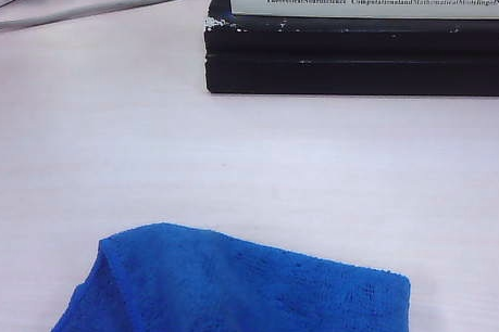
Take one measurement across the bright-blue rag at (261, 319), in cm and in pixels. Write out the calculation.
Real span ≈ 14.8 cm
Edges: (60, 319), (407, 319)
Span in pixels = 407 - 60 = 347 px
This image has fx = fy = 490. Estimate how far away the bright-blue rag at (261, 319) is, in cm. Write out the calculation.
Distance = focal length · real span / span in pixels = 490 · 14.8 / 347 = 20.9 cm
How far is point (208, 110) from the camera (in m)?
0.364
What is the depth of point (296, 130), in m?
0.345
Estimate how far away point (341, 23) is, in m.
0.372
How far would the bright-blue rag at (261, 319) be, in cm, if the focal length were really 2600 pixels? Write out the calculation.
Distance = focal length · real span / span in pixels = 2600 · 14.8 / 347 = 110.9 cm
